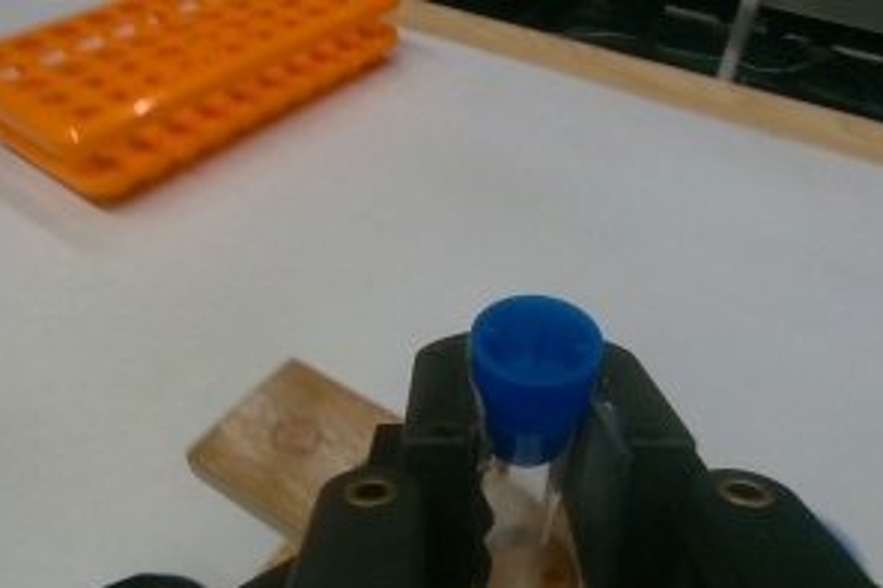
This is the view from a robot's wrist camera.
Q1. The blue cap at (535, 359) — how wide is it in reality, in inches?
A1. Just about 0.6 inches.

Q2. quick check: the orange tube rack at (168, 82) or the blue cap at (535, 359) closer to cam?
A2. The blue cap is closer.

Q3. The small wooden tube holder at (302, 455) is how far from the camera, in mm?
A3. It's 142 millimeters away.

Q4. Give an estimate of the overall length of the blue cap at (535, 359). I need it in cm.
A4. About 2.3 centimeters.

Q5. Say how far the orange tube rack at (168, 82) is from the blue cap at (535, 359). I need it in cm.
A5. Around 32.8 centimeters.

